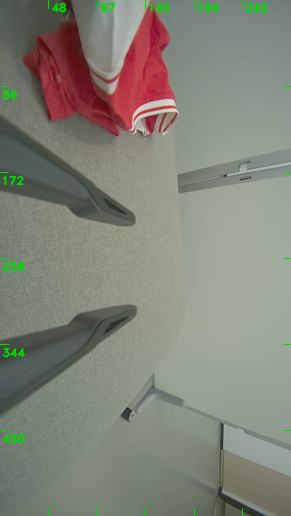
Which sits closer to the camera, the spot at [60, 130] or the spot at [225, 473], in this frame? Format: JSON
{"result": "spot at [60, 130]"}

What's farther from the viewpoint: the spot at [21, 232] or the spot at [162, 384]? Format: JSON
{"result": "spot at [162, 384]"}

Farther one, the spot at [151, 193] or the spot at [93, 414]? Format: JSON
{"result": "spot at [151, 193]"}

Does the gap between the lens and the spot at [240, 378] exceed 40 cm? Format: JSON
{"result": true}

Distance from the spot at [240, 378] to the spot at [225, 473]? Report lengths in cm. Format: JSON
{"result_cm": 406.9}

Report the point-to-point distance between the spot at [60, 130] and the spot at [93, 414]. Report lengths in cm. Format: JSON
{"result_cm": 36.3}

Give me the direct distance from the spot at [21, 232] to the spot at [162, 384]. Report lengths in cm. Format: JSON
{"result_cm": 106.2}

